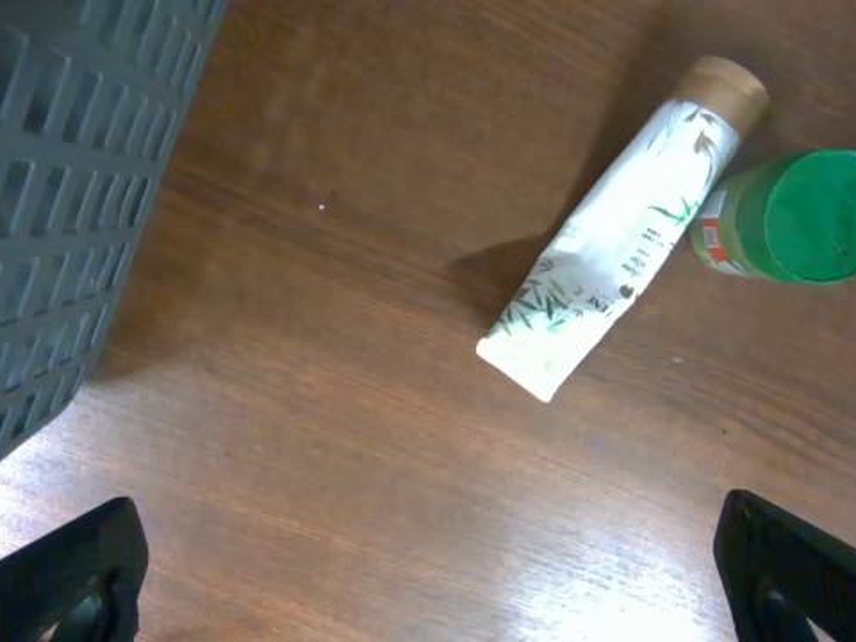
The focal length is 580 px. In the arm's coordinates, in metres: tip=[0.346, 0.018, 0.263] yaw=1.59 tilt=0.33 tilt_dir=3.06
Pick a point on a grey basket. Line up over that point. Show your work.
Grey basket: at (27, 95)
Going straight down, the gripper lands at: (417, 321)
Error right in the picture ~ -0.122 m
Error up in the picture ~ 0.091 m
Picture right, in the arm's axes = (cos(yaw), sin(yaw)) = (cos(1.59), sin(1.59)) = (-0.019, 1.000)
Picture up, in the arm's axes = (-sin(yaw), cos(yaw)) = (-1.000, -0.019)
Move = error right * picture right + error up * picture up = -0.122 * (-0.019, 1.000) + 0.091 * (-1.000, -0.019) = (-0.089, -0.124) m
Target = tip + move = (0.346, 0.018) + (-0.089, -0.124) = (0.257, -0.106) m
Length of the move = sqrt((-0.089)**2 + (-0.124)**2) = 0.153 m
Already lined up (within 0.02 m)? 0.153 >= 0.02, so no
